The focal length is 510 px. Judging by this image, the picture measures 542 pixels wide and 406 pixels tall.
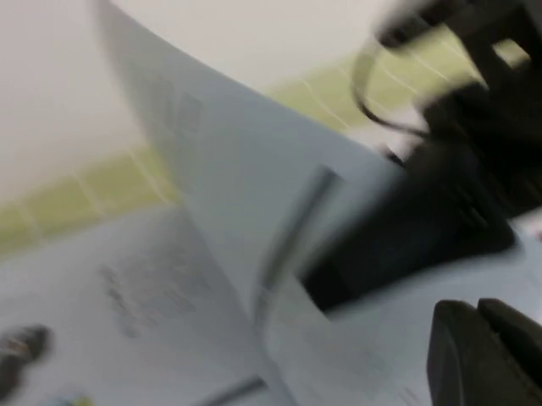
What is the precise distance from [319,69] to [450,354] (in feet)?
1.646

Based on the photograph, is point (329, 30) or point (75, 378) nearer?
point (75, 378)

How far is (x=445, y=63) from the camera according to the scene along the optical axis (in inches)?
25.16

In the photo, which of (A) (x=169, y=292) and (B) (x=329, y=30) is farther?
(B) (x=329, y=30)

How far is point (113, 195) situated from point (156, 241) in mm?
109

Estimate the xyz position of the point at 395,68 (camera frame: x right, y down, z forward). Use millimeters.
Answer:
(156, -174, 630)

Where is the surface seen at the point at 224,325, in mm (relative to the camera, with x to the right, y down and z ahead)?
(-29, 78, 346)

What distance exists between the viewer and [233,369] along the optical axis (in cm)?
32.6

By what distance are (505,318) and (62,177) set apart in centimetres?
44.6

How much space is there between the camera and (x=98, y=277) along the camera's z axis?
382mm

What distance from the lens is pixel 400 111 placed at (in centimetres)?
57.1

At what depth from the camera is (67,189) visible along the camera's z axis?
0.481 meters

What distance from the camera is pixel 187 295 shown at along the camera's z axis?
36.2cm

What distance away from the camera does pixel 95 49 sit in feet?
1.299

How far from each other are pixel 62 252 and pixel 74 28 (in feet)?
0.564

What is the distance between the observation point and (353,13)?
0.526 m

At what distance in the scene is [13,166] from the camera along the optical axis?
431 mm

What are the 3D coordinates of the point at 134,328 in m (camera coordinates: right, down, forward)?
(-0.091, 0.081, 0.351)

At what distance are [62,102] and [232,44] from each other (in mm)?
158

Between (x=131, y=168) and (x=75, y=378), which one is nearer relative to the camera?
(x=75, y=378)

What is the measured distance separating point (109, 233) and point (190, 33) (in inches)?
7.25
